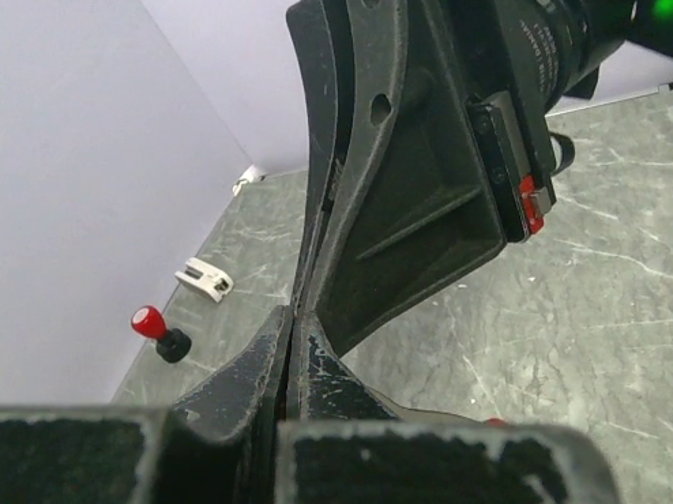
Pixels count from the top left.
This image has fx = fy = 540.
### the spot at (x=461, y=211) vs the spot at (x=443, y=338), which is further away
spot at (x=443, y=338)

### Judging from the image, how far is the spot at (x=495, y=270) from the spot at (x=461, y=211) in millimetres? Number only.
368

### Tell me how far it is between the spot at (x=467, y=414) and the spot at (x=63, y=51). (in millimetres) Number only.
641

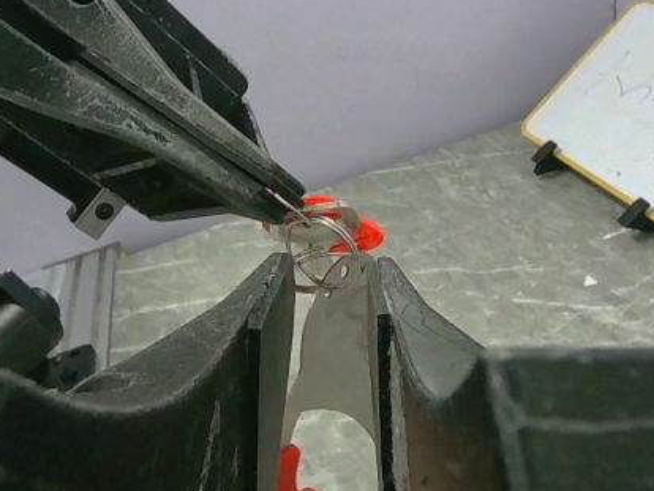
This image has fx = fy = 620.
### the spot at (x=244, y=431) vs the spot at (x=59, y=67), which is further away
spot at (x=59, y=67)

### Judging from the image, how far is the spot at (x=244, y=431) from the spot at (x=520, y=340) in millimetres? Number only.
460

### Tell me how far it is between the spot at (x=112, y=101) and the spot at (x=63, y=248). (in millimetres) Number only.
685

